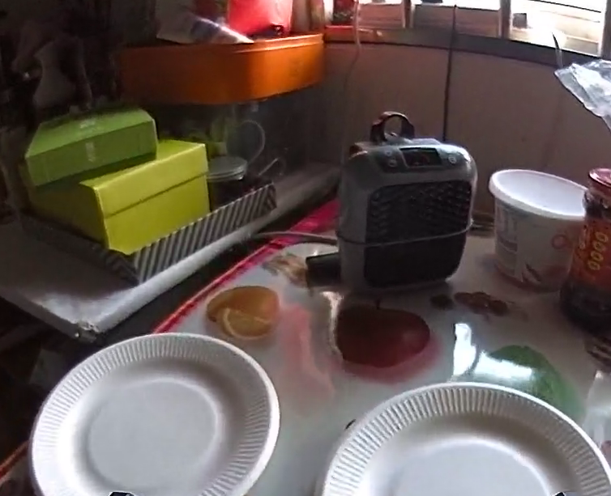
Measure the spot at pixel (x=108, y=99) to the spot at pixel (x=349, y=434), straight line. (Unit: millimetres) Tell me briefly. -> Straight line: 715 mm.
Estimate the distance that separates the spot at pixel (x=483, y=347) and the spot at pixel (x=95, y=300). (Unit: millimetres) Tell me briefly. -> approx 378 mm
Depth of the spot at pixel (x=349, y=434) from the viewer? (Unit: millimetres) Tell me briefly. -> The spot at pixel (x=349, y=434) sits about 283 mm away.
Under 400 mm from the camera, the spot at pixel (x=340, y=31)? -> No.
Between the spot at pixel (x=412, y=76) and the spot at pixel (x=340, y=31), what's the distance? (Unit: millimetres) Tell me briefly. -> Roughly 132 mm.
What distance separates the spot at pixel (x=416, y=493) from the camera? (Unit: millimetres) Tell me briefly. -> It's roughly 254 mm from the lens.
